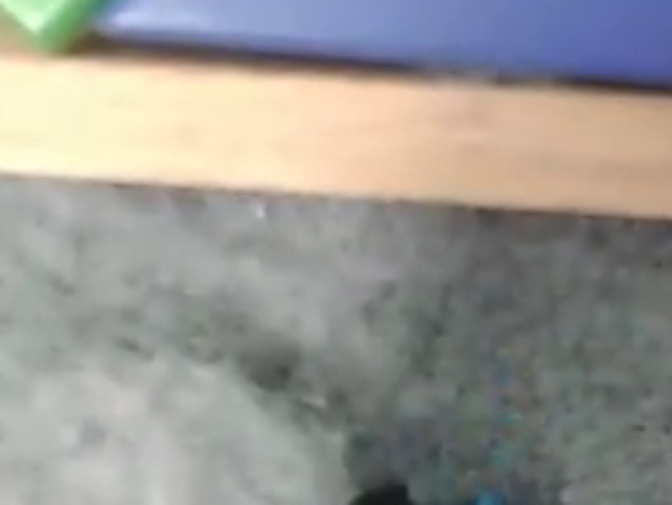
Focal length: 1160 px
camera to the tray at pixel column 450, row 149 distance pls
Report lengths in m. roughly 0.094 m
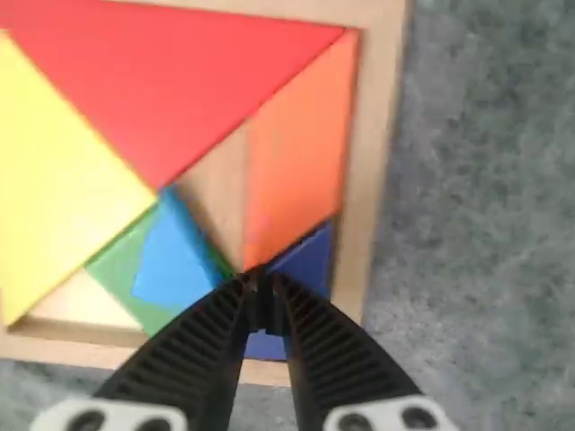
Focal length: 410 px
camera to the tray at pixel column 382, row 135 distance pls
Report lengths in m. roughly 0.118 m
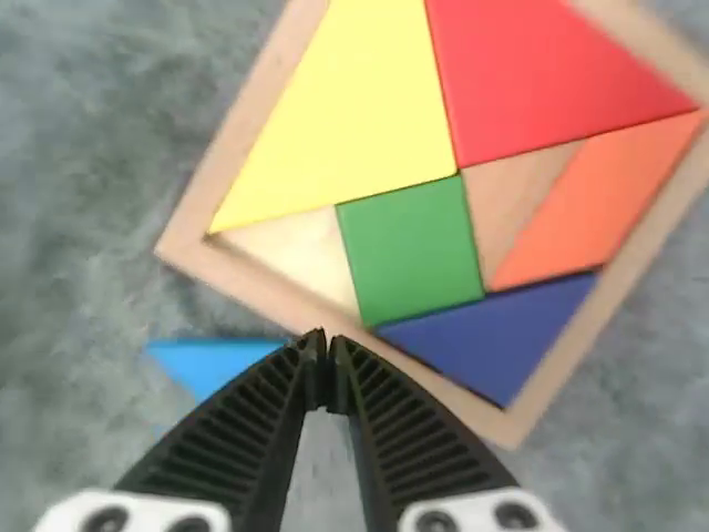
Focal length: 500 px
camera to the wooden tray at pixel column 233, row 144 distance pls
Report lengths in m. roughly 0.139 m
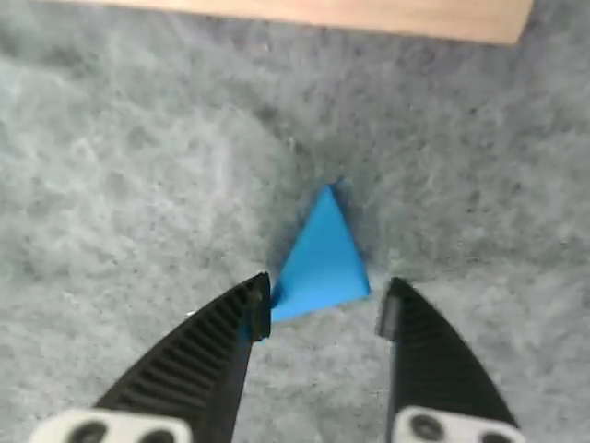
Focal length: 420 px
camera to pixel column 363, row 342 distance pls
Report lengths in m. roughly 0.146 m
